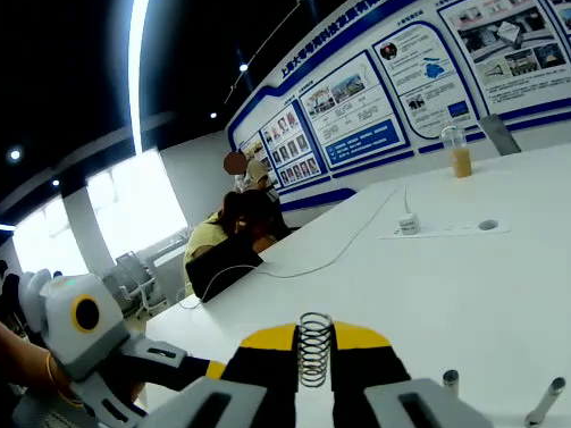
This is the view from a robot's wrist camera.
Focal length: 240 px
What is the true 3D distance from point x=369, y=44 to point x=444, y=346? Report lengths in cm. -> About 247.9 centimetres.
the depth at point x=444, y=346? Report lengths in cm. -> About 17.2 centimetres.
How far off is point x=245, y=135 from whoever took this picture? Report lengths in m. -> About 4.283 metres.
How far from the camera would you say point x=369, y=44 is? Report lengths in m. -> About 1.783 metres.
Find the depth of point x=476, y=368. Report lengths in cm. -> About 12.4 centimetres.
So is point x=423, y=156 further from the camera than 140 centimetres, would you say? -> Yep.
